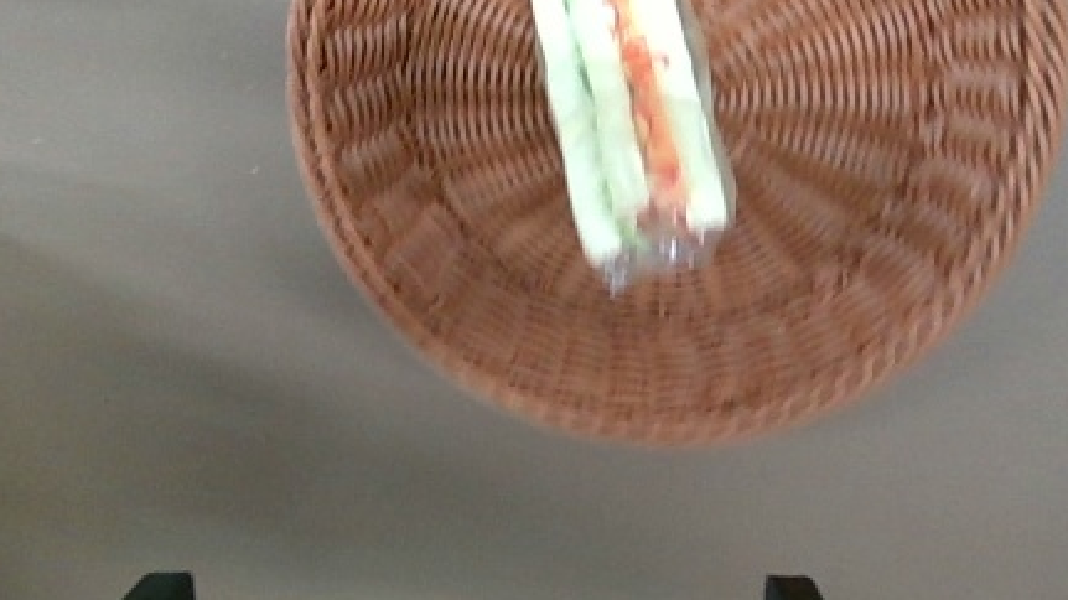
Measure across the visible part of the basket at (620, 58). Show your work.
Real size ≈ 28.6 cm
Edge pixels: (291, 58), (1066, 58)
Apparent size = 1066 − 291 = 775 px
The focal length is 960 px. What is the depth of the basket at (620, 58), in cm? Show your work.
Depth = focal length × real size ÷ apparent size = 960 × 28.6 ÷ 775 = 35.4 cm
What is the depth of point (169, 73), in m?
0.43
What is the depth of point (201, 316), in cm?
47.5
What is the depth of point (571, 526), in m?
0.51
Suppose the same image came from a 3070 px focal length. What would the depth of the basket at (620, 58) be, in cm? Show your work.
Depth = focal length × real size ÷ apparent size = 3070 × 28.6 ÷ 775 = 113.3 cm
